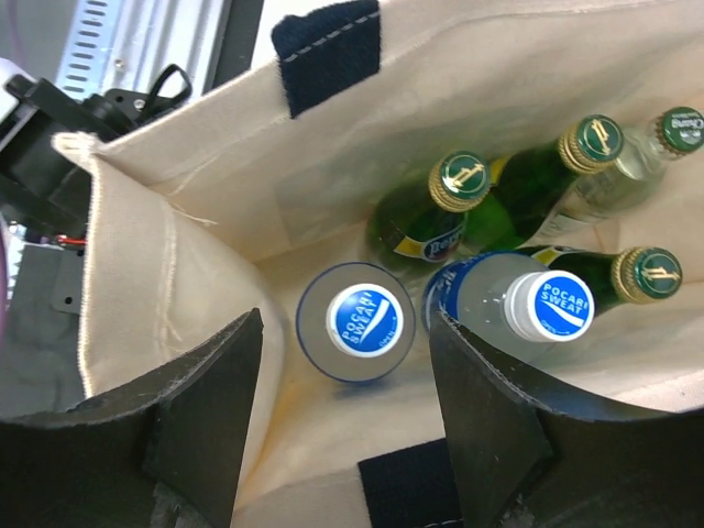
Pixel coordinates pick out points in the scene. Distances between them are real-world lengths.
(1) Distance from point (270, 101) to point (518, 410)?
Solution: ~0.115 metres
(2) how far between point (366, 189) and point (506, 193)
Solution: ~0.093 metres
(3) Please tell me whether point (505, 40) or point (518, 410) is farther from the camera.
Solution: point (505, 40)
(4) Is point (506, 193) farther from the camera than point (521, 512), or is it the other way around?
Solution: point (506, 193)
